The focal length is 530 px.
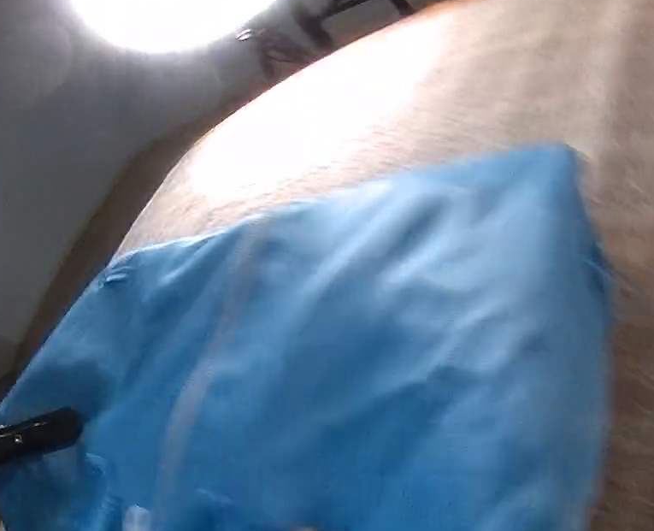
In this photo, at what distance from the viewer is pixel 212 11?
60.6cm

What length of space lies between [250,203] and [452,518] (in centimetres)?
34.3

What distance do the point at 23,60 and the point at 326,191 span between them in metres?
2.26

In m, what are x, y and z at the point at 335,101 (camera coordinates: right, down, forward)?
(0.003, -0.139, 0.431)

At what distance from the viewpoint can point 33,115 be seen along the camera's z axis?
80.35 inches

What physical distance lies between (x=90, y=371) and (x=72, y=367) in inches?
0.56

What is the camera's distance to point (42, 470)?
0.25m

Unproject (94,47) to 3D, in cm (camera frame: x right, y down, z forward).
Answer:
(-103.3, -101.1, 203.7)

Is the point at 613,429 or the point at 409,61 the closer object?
the point at 613,429

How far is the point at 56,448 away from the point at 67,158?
2302mm

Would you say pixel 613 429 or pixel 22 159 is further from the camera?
pixel 22 159

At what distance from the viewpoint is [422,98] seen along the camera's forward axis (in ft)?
1.09

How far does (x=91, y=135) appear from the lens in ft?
7.32

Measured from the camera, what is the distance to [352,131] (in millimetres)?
367

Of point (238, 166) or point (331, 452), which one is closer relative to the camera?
point (331, 452)

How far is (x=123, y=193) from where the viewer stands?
7.648ft

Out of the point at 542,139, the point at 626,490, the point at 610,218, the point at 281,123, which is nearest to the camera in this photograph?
the point at 626,490

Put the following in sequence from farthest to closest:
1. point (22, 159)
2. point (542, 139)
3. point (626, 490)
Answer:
point (22, 159)
point (542, 139)
point (626, 490)

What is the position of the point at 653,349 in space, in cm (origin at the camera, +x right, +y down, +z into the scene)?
(9.7, 2.1, 13.5)

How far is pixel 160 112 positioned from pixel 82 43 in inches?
20.79

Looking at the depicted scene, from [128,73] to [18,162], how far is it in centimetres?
61.2

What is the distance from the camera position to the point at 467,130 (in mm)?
274

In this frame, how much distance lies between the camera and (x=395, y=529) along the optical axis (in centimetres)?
9.6
